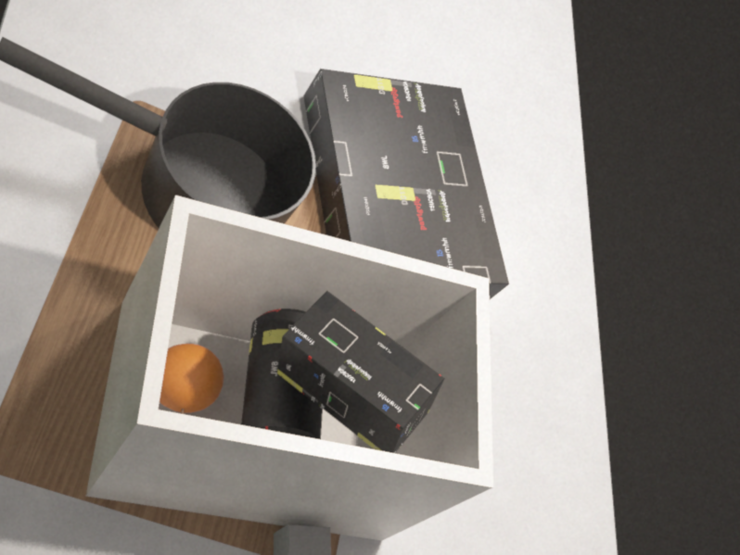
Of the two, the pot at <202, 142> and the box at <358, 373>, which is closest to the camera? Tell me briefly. the box
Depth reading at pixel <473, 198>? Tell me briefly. Around 45.3 in.
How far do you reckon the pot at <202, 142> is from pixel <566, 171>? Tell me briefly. They're about 20.7 in apart.
